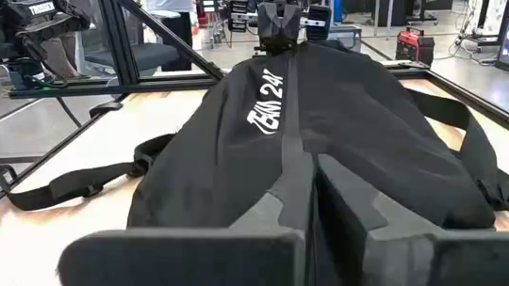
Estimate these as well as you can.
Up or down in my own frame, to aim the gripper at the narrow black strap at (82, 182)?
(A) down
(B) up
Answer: (A) down
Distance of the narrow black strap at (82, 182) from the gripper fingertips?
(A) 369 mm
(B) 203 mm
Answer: (A) 369 mm
